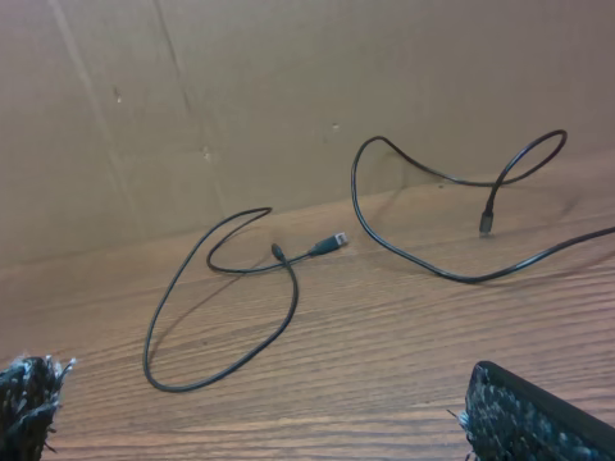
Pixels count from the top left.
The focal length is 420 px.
**Under 20cm from the camera, point (487, 306)?**
No.

**What's the camera depth reading for point (424, 44)? (Unit: cm)**
Approximately 54.3cm.

**Point (160, 35) to point (376, 192), how far? (Unit: cm)**
Approximately 37.2cm.

**If I'm looking through this camera, how far away is point (131, 281)? (Unit: cm)**
Approximately 54.7cm.

**what is distance of point (376, 192) to the camera
(Unit: cm)**
Approximately 62.9cm.

